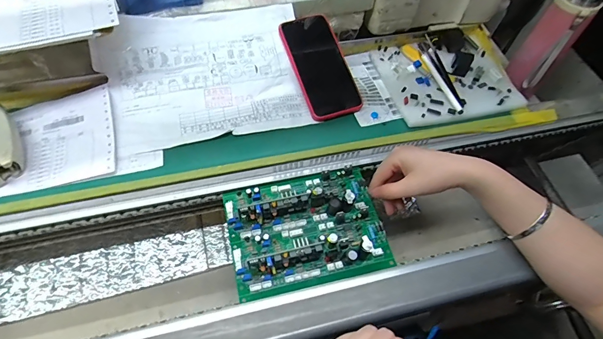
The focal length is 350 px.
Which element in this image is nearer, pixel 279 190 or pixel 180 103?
pixel 279 190

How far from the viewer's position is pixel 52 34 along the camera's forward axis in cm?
38.0

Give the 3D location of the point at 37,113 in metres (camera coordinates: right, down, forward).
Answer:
(-0.352, -0.075, 0.464)

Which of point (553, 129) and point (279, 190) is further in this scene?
point (553, 129)

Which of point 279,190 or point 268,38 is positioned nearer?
point 279,190

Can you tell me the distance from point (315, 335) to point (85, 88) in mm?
435

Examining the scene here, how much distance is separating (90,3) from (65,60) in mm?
179

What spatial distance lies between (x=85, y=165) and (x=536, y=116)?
2.031 feet

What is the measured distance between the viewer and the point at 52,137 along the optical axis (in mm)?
446

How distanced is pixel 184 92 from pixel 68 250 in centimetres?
26.8

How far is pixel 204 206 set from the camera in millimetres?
445

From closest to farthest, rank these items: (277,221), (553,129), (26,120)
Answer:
(277,221), (26,120), (553,129)

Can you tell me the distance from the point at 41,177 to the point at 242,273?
271 mm

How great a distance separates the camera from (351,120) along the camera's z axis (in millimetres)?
492

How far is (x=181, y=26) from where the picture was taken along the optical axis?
1.676 ft

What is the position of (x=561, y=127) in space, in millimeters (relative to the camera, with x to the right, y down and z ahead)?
(384, -62, 514)

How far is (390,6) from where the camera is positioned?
23.75 inches

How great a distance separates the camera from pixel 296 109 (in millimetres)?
494

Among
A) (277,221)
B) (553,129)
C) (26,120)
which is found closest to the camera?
(277,221)

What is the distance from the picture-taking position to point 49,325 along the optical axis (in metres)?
0.433

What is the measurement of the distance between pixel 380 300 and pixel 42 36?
1.511 feet

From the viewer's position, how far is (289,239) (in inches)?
15.95

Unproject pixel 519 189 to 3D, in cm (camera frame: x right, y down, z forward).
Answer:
(23.9, 2.2, 38.1)
